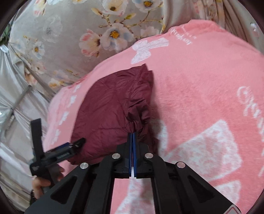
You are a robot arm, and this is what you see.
* **depth reading for the white butterfly at (x=145, y=47):** 19.3 in
* **estimated 3D distance, the white butterfly at (x=145, y=47) to the point at (x=161, y=126):** 19.0 in
* **the point at (x=172, y=34) distance from lens:** 17.7 in
* **true distance the point at (x=88, y=76) to the point at (x=199, y=73):** 29.0 in
* **viewer distance to the point at (x=88, y=76):** 27.9 in
* **the point at (x=181, y=143) depth estimate:** 5.9 in
